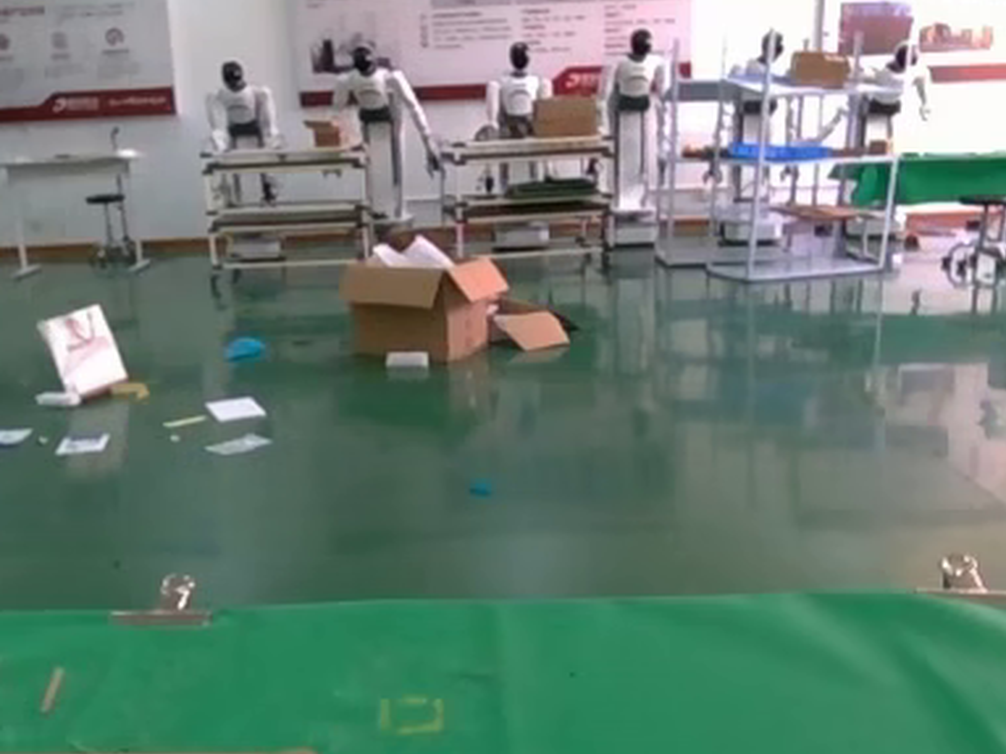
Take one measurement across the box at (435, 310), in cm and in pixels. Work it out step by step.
Physical size ≈ 57.5 cm
Endpoints: (351, 312), (487, 309)
Apparent size = √((487 - 351)² + (312 - 309)²) = 136 px
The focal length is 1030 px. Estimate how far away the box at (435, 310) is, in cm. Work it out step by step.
Distance from the camera = focal length · physical size / apparent size = 1030 · 57.5 / 136 = 435.5 cm
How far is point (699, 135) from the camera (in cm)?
673.1
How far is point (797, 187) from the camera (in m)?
6.606
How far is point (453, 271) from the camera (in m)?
4.159
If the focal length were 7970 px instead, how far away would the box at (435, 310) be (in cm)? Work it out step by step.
Distance from the camera = focal length · physical size / apparent size = 7970 · 57.5 / 136 = 3369.7 cm
